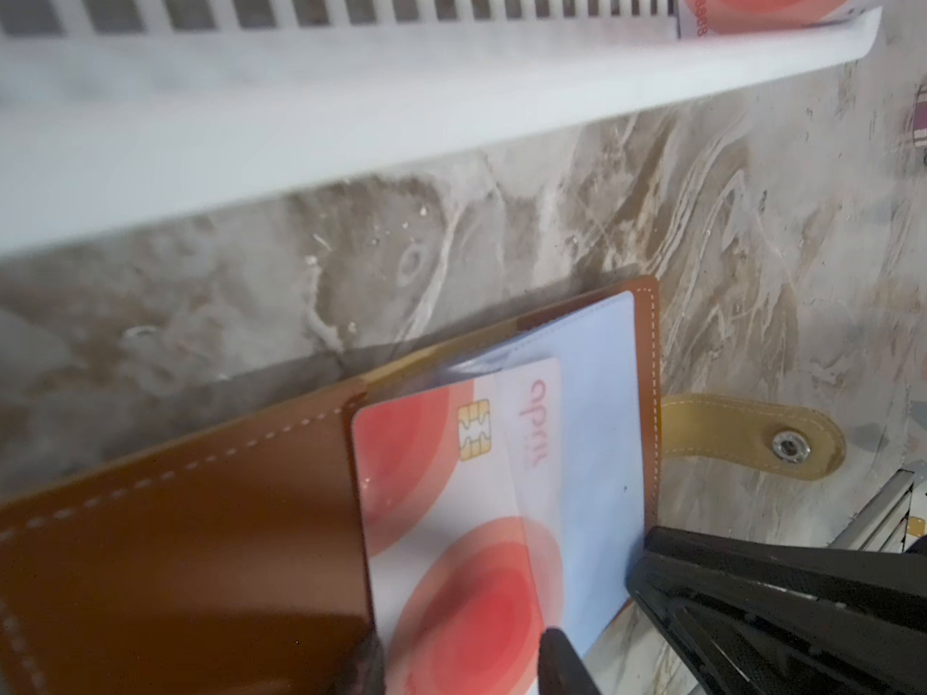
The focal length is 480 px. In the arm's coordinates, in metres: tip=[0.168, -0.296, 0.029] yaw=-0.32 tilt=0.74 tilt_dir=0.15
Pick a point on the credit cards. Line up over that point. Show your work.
Credit cards: at (453, 505)
Where the gripper would land: (424, 637)
Offset right in the image ≈ 0.007 m
Offset up in the image ≈ 0.026 m
Image right, in the arm's axes = (cos(yaw), sin(yaw)) = (cos(-0.32), sin(-0.32)) = (0.949, -0.315)
Image up, in the arm's axes = (-sin(yaw), cos(yaw)) = (0.315, 0.949)
Move = offset right × image right + offset up × image up = 0.007 × (0.949, -0.315) + 0.026 × (0.315, 0.949) = (0.015, 0.022) m
New position = tip + move = (0.168, -0.296) + (0.015, 0.022) = (0.183, -0.274) m
Distance to move = √(0.015² + 0.022²) = 0.027 m
Lined up to begin with (within 0.02 m)? 0.027 ≥ 0.02, so no
